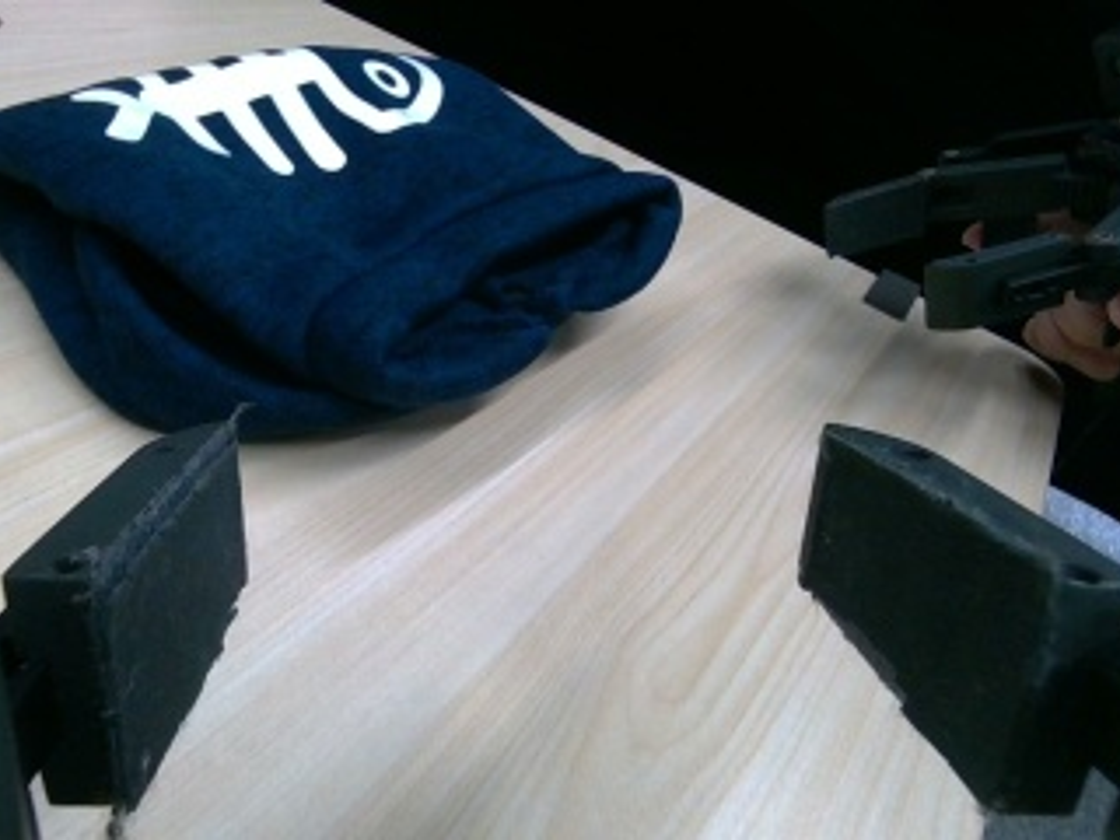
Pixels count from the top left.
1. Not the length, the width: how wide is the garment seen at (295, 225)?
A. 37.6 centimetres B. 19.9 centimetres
B
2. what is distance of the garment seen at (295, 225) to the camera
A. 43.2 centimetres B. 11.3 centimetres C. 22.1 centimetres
C
